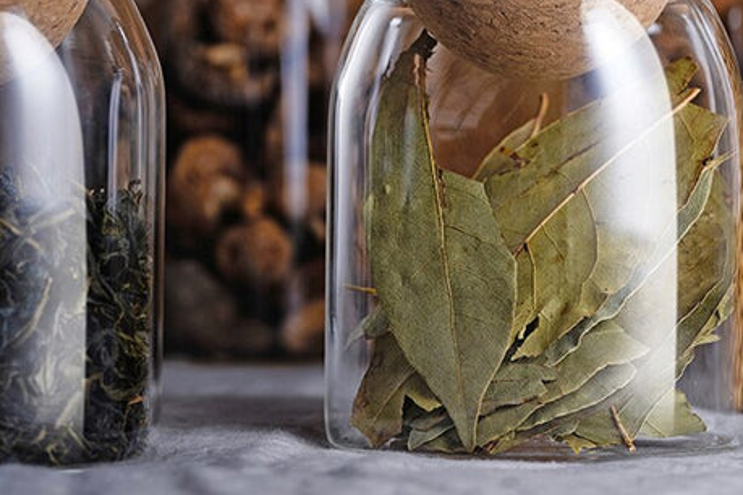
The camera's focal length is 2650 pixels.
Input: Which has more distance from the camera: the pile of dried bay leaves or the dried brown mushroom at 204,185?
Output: The dried brown mushroom
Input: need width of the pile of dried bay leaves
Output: 9.2 cm
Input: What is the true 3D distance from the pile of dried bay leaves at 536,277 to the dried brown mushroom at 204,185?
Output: 19.1 cm
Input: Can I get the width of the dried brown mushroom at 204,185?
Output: 2.9 cm
